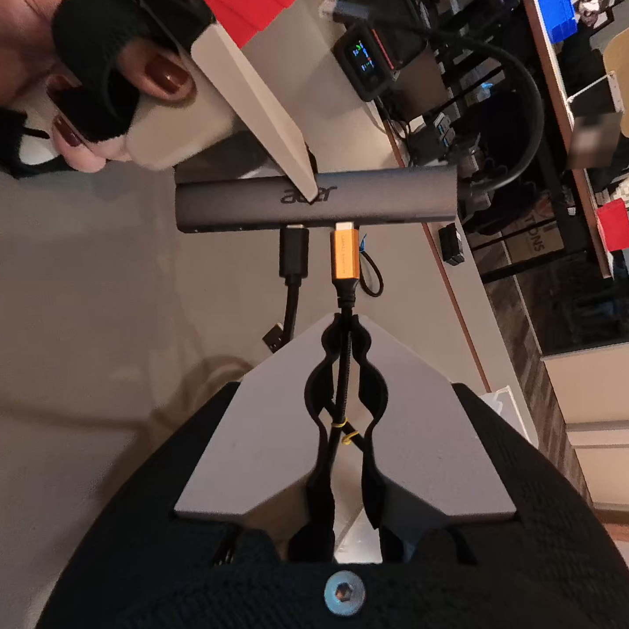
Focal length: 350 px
**Is the lit display near (x=364, y=63) more than 0.35 metres from where the picture was taken? Answer yes or no.**
Yes.

**What's the depth of the grey hub near (x=319, y=204) in this frame? Report lengths in meters. Leave out the unit.**
0.153

**Is the spot at pixel (x=161, y=325) or is the spot at pixel (x=34, y=530) the farther one from the camera?**
spot at pixel (x=161, y=325)

**Could you tell me how far apart the grey hub near (x=319, y=204) and the grey table near (x=63, y=291) really are? Report lengths in meters. Leave out the unit.**
0.144

